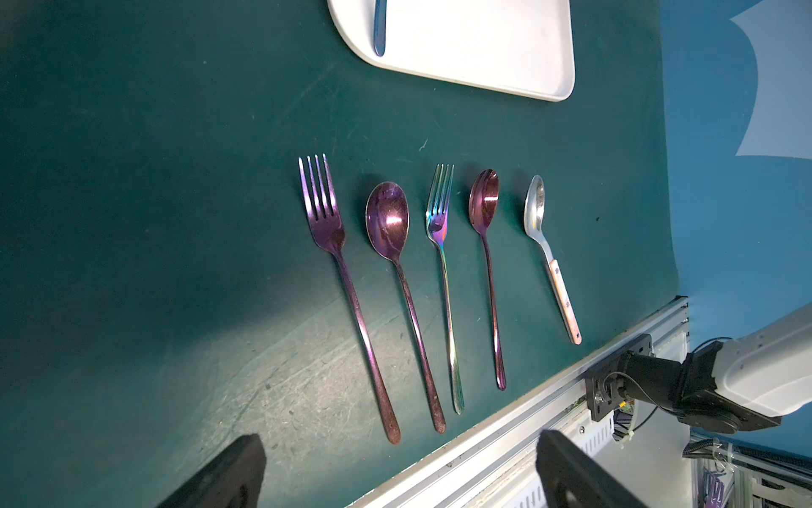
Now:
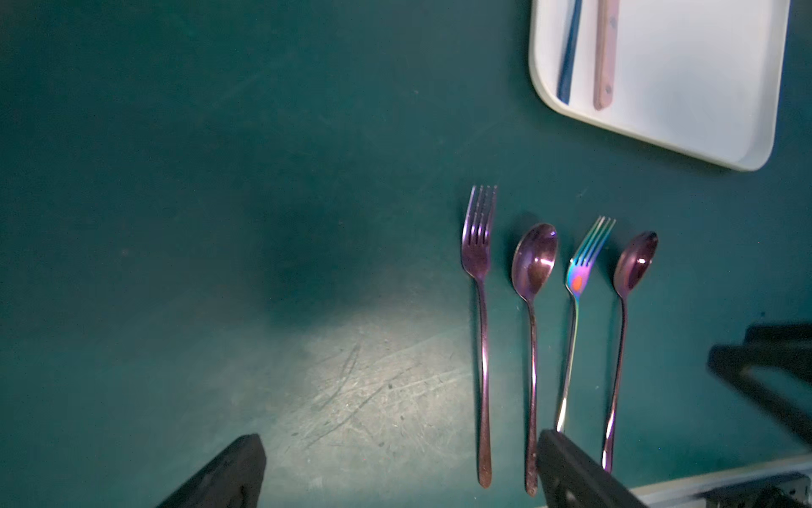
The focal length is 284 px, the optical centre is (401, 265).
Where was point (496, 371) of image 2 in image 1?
[379, 335]
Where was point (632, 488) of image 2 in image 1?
[527, 393]
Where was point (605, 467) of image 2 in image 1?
[501, 382]
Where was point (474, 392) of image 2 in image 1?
[363, 361]
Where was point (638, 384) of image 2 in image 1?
[513, 304]
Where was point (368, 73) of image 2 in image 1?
[131, 48]
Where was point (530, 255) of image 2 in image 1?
[381, 217]
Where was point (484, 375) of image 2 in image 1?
[366, 343]
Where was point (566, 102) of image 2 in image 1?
[385, 58]
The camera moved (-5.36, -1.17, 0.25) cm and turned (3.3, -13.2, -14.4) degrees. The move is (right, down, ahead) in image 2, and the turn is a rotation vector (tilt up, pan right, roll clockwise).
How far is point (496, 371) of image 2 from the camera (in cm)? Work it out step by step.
In image 1: (379, 335)
Lens distortion: small
Corrected for the turn = (379, 335) rotated by (-3.3, 13.2, 14.4) degrees = (425, 353)
Shift in x = 425 - 496 = -71 px
Pixels from centre = 425 - 401 = 24 px
Depth = (focal length * move right - pixels from centre * move ahead) / shift = (284 * (-5.36) - 24 * 0.25) / (-71) = (-1522.24 - 6) / (-71) = -1528.24 / (-71) = 21.5 cm
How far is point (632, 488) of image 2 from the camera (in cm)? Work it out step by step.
In image 1: (527, 393)
Lens distortion: small, but non-square pixels can throw off triangulation
Depth by eye: about 27.9 cm
